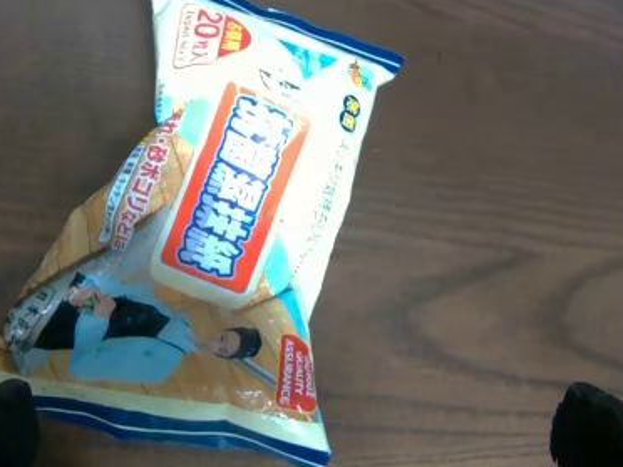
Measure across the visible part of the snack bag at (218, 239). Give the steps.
True size ≈ 20.4 cm
Edge pixels: (137, 436), (307, 24)
Apparent size = √((307 - 137)² + (436 - 24)²) = 446 px
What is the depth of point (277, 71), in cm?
24.3
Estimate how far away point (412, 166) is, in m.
0.318
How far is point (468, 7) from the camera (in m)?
0.397
